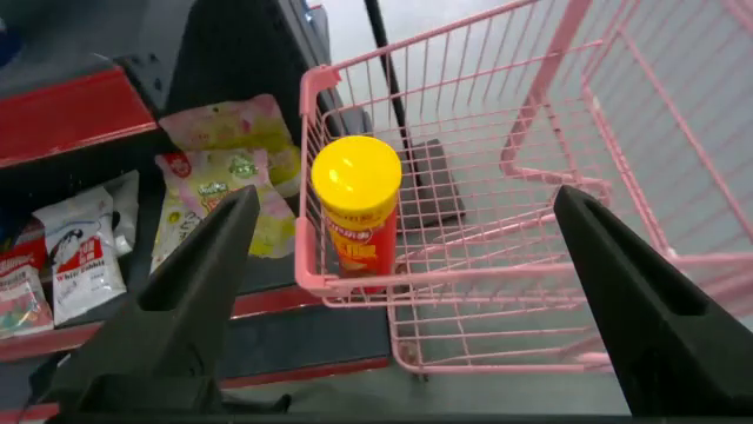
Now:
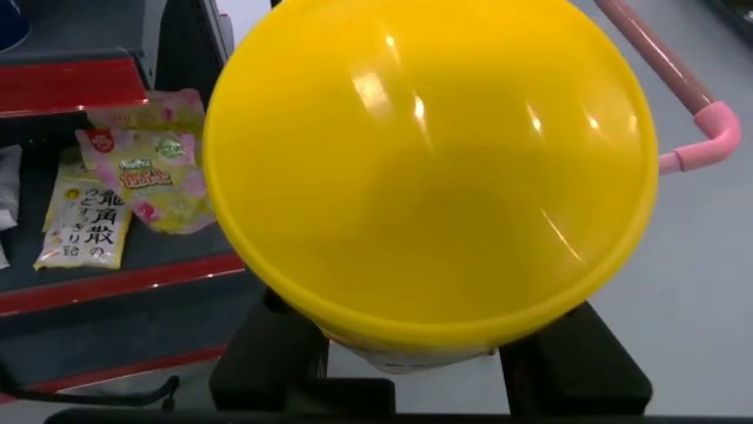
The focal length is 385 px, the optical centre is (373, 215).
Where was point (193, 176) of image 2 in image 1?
[271, 197]
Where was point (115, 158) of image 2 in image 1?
[194, 183]
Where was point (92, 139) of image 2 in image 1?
[171, 164]
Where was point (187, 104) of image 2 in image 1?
[264, 112]
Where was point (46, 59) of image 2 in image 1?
[29, 84]
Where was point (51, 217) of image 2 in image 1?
[158, 242]
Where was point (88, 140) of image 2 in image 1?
[168, 166]
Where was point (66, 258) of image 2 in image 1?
hidden
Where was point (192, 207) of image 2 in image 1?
[277, 230]
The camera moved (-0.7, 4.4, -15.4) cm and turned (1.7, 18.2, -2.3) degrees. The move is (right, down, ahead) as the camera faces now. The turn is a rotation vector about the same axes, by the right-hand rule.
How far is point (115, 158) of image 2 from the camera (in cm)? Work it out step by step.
Match in image 1: (194, 183)
Lens distortion: small
With the camera's turn undone = (194, 183) rotated by (-1.7, -18.2, 2.3) degrees = (15, 177)
Shift in x = 15 - 115 = -100 px
Pixels from centre = 15 - 373 = -358 px
Depth = (focal length × move right - pixels from centre × move ahead) / shift = (385 × (-0.7) - (-358) × (-15.4)) / (-100) = (-269.5 - 5513.2) / (-100) = -5782.7 / (-100) = 57.8 cm
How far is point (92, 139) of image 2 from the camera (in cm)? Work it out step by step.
Match in image 1: (171, 164)
Lens distortion: small
With the camera's turn undone = (171, 164) rotated by (-1.7, -18.2, 2.3) degrees = (-20, 150)
Shift in x = -20 - 92 = -112 px
Pixels from centre = -20 - 373 = -393 px
Depth = (focal length × move right - pixels from centre × move ahead) / shift = (385 × (-0.7) - (-393) × (-15.4)) / (-112) = (-269.5 - 6052.2) / (-112) = -6321.7 / (-112) = 56.4 cm
